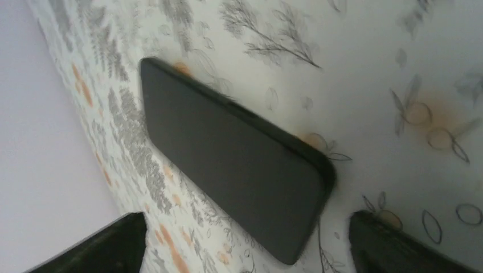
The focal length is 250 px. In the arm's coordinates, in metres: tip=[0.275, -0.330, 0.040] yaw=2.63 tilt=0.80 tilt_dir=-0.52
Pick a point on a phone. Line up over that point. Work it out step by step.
Phone: at (260, 173)
Spot straight below the gripper: (287, 194)
Gap right in the image: about -0.016 m
Gap up in the image: about 0.005 m
Image right, in the arm's axes = (cos(yaw), sin(yaw)) = (cos(2.63), sin(2.63)) = (-0.872, 0.490)
Image up, in the arm's axes = (-sin(yaw), cos(yaw)) = (-0.490, -0.872)
Move = gap right * image right + gap up * image up = -0.016 * (-0.872, 0.490) + 0.005 * (-0.490, -0.872) = (0.012, -0.012) m
New position = tip + move = (0.275, -0.330) + (0.012, -0.012) = (0.287, -0.342) m
Distance to move = sqrt(0.012^2 + (-0.012)^2) = 0.017 m
Lined up before the move (within 0.02 m)? 0.017 < 0.02, so yes
